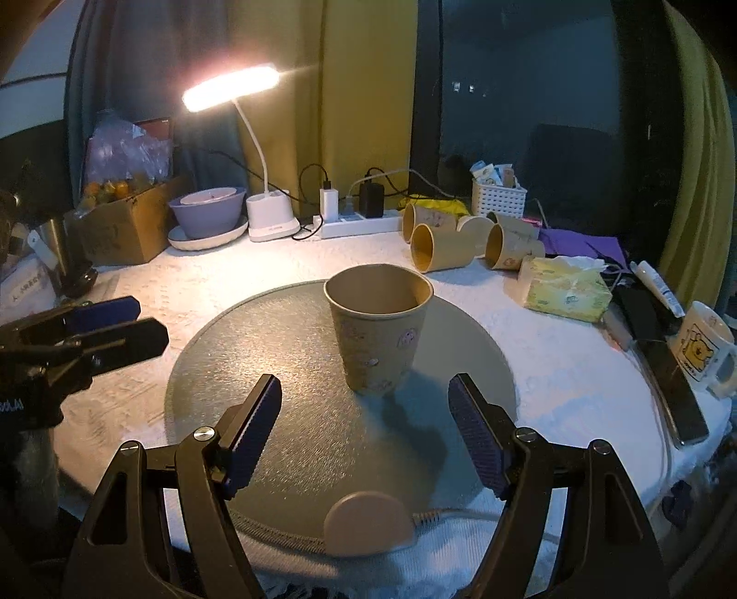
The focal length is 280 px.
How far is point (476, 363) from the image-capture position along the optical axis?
24.1 centimetres

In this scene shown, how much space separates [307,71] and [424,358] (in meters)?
0.535

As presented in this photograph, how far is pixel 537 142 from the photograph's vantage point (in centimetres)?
57.5

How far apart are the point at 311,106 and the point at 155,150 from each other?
35.1 cm

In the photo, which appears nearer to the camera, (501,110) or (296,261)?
(296,261)

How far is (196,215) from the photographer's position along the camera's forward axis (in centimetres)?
43.3

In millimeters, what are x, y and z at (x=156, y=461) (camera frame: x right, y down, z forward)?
(-62, 47, 58)

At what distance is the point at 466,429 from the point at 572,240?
21.09 inches

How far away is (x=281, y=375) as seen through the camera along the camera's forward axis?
0.759ft

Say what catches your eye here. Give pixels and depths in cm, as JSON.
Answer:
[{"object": "cup", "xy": [378, 330], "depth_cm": 16.8}]

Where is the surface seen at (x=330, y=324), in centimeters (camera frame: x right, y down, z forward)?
(-3.5, 2.2, 29.4)

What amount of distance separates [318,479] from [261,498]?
0.040 meters

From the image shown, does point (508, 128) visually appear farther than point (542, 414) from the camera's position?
Yes

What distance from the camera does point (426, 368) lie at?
9.35 inches

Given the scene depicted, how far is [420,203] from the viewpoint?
0.512 m

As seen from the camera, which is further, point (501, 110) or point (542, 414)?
point (501, 110)

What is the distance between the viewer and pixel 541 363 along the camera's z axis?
0.781 feet

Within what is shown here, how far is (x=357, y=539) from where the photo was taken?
114mm
